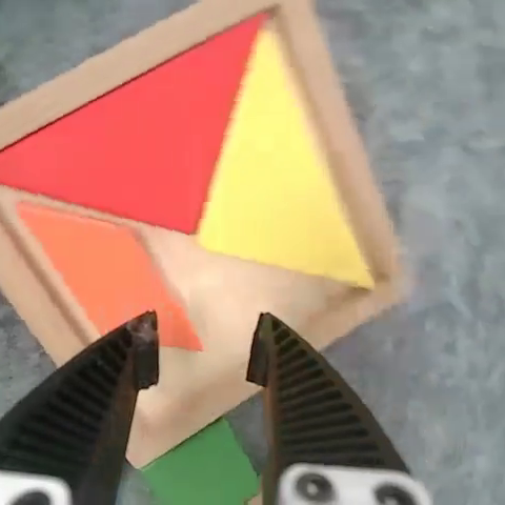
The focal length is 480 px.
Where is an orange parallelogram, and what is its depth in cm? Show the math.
Location: (106, 274)
Edges: (75, 298), (145, 251)
Size in pixels = sqrt((145 - 75)^2 + (298 - 251)^2) = 84 px
Real size: about 2.6 cm
Distance = focal length * real size / size in pixels = 480 * 2.6 / 84 = 14.9 cm
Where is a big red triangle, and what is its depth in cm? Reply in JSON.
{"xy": [137, 158], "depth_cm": 14.5}
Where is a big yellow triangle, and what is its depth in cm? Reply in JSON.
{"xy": [285, 200], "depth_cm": 16.1}
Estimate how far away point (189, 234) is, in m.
0.156
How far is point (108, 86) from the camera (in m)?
0.138
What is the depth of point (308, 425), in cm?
8.9
